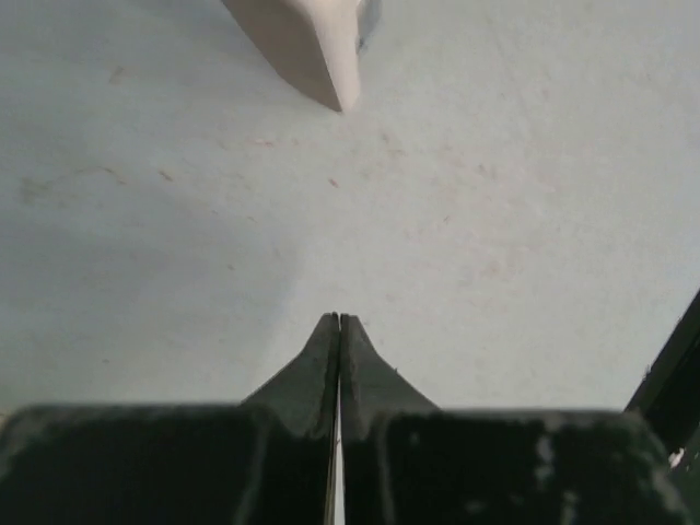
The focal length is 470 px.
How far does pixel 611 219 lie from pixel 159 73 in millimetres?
178

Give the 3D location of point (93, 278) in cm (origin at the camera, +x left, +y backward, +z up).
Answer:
(10.3, -18.6, -0.6)

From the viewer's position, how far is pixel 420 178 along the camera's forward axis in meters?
0.178

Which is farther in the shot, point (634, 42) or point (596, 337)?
point (596, 337)

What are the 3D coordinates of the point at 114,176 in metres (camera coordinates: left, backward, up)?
(0.088, -0.173, 0.032)

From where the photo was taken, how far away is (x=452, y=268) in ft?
0.623

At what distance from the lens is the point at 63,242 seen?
181 mm

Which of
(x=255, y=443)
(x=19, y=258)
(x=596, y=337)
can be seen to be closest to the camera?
(x=255, y=443)

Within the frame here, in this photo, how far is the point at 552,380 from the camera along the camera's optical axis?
20.9 cm

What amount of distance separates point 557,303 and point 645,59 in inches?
3.77

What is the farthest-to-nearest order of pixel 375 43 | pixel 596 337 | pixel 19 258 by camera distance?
pixel 596 337 > pixel 19 258 > pixel 375 43

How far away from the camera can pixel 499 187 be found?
0.180 metres

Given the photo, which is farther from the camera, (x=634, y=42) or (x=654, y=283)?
(x=654, y=283)

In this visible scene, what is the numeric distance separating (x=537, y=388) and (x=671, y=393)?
68 mm

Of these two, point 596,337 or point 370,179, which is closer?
point 370,179

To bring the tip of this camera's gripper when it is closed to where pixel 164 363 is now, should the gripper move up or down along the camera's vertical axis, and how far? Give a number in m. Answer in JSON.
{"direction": "down", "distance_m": 0.025}

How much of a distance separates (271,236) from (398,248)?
0.050 meters

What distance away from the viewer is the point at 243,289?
0.190 m

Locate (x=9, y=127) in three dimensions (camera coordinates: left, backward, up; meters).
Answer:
(0.123, -0.166, 0.049)

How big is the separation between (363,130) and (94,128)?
0.318 feet

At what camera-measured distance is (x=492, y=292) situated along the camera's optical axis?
0.194m

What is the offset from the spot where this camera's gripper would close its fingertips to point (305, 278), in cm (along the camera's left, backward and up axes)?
(1.4, -4.0, 1.2)

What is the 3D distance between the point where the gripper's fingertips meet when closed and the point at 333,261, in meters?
0.042

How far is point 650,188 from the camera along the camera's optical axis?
0.182m

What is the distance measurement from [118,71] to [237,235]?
0.070 meters

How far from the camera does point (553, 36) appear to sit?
0.534ft

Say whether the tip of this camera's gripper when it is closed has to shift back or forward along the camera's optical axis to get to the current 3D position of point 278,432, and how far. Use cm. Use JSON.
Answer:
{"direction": "back", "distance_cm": 11.0}
